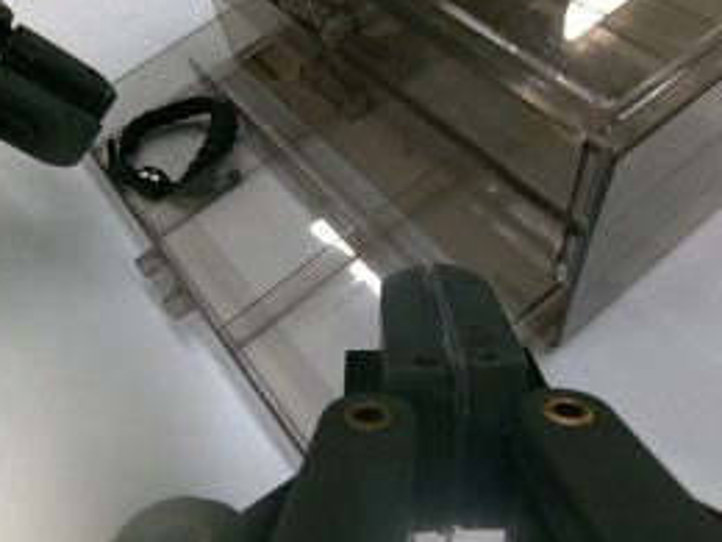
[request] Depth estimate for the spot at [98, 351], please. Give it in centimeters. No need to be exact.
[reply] Around 25 cm.
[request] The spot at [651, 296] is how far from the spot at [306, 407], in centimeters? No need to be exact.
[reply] Around 13 cm.
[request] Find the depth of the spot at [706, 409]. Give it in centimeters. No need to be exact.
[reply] Around 20 cm.
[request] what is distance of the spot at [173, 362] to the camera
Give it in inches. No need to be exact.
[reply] Around 9 in.
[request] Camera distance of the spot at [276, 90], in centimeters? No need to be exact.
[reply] Around 31 cm.
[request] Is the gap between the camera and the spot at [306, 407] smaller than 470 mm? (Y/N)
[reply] Y.
